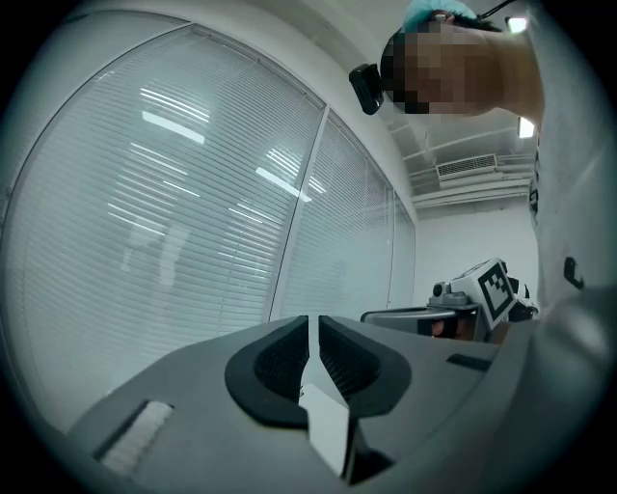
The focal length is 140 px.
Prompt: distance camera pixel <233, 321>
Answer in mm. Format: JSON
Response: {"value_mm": 417}

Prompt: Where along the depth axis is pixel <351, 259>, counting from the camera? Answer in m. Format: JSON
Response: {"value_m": 0.821}

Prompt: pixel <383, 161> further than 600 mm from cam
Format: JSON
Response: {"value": true}

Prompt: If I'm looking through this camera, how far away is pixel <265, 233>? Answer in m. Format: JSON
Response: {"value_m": 0.512}

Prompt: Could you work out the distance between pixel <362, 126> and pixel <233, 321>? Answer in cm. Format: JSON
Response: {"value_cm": 168.2}

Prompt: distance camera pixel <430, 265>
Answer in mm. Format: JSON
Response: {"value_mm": 1768}

